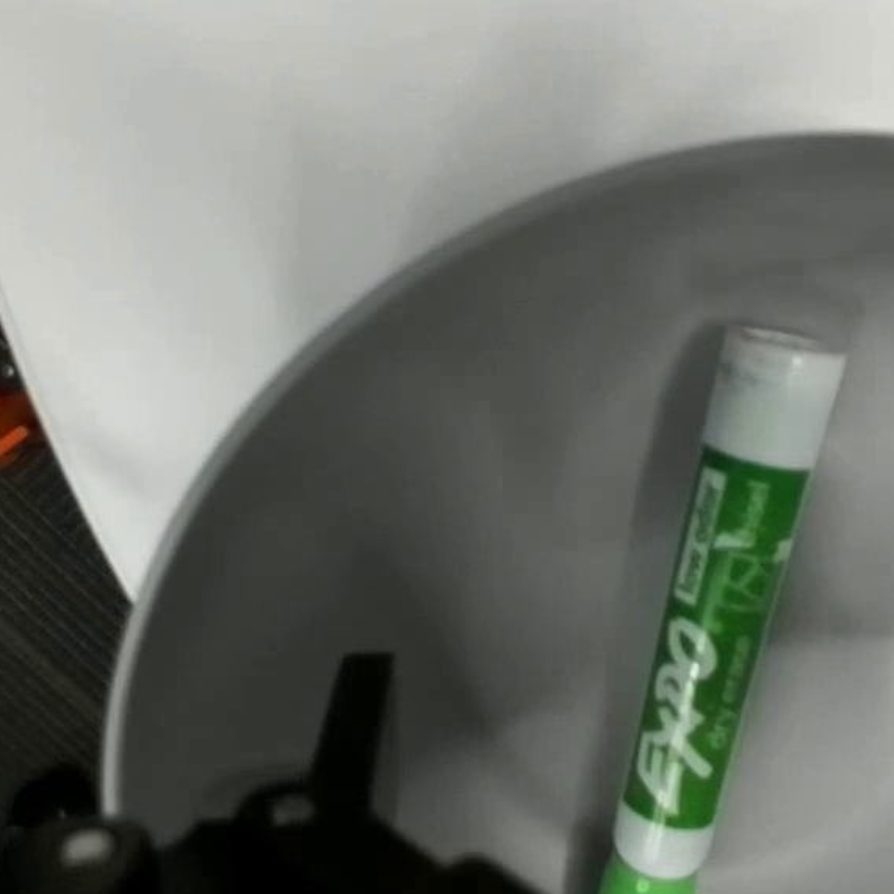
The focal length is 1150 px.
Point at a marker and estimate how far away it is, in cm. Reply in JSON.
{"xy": [716, 642], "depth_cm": 17.8}
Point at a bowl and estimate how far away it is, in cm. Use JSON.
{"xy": [447, 519], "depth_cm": 18.0}
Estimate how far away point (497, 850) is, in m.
0.21
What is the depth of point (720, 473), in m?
0.17
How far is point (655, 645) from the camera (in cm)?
20.2
